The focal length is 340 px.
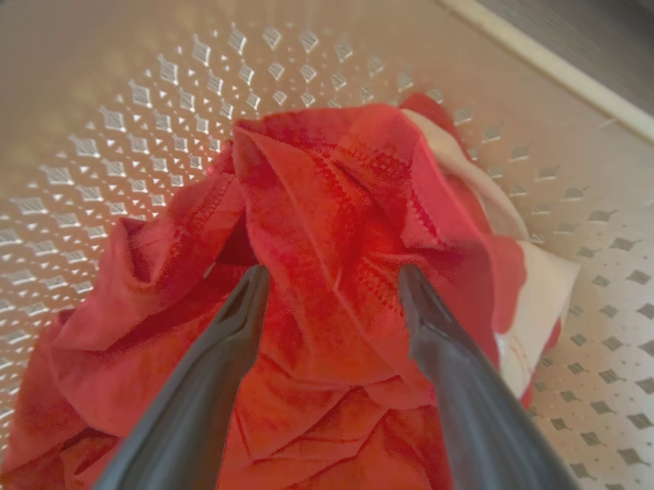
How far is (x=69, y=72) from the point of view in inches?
8.92

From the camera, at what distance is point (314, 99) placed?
0.231 metres

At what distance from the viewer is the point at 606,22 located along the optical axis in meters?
0.249

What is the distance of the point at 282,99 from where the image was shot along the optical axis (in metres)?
0.230

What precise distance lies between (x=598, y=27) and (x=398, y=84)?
0.196 m

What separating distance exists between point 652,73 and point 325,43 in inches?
10.96

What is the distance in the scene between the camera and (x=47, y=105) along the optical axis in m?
0.222

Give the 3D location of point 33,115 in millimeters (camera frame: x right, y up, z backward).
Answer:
(-195, 86, -221)

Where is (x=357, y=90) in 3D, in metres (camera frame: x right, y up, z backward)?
(0.021, 0.108, -0.230)

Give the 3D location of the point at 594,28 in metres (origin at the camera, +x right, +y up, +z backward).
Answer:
(0.226, 0.184, -0.257)

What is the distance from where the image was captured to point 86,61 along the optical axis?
0.744ft

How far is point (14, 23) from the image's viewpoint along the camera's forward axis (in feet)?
0.758

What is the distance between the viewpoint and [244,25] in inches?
9.58

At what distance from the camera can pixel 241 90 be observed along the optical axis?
225 millimetres
